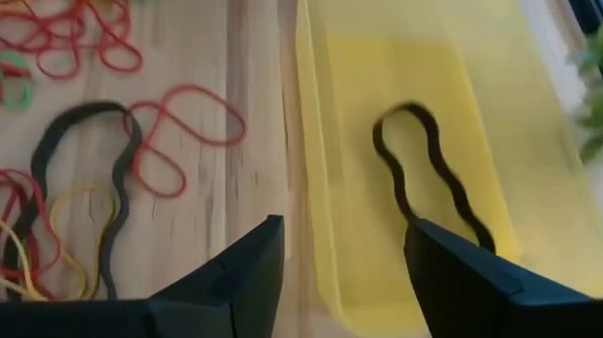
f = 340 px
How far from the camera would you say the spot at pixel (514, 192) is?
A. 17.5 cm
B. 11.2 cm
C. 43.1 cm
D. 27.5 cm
D.
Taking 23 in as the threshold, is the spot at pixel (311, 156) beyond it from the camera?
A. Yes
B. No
B.
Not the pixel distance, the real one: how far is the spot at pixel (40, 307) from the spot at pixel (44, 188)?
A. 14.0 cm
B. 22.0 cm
B.
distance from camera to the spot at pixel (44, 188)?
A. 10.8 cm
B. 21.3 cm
B.
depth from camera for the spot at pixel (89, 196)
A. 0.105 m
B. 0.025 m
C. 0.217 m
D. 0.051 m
C.
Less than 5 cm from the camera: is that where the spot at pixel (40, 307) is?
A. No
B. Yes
B.
